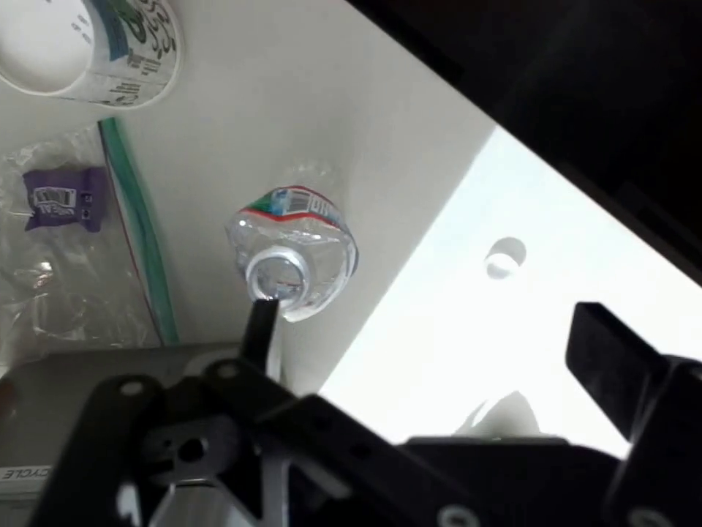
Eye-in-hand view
Distance from camera: which is greater, the spot at 501,504 or the spot at 172,301?
The spot at 172,301.

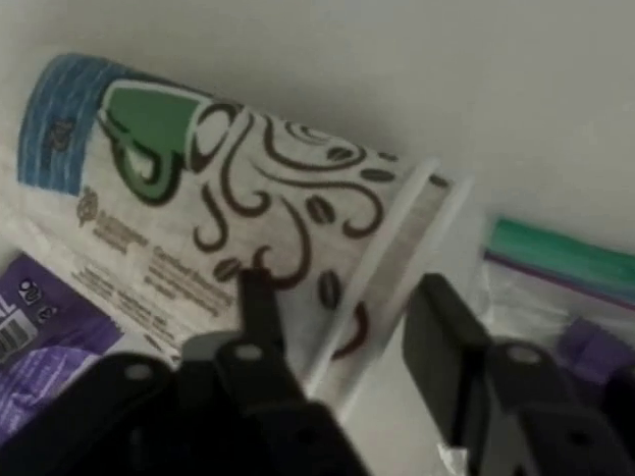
Distance from camera: which is greater, the spot at 49,444 or the spot at 254,203?
The spot at 254,203.

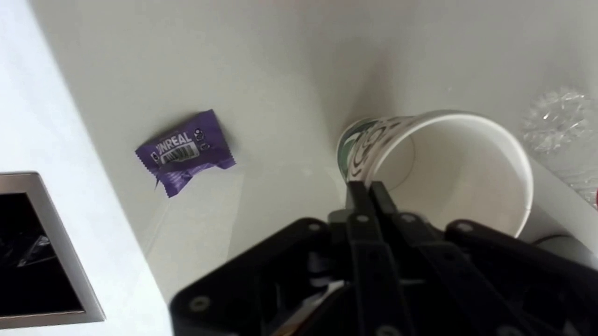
Distance from camera: which is greater, the spot at 292,165 or the spot at 324,63?
The spot at 292,165.

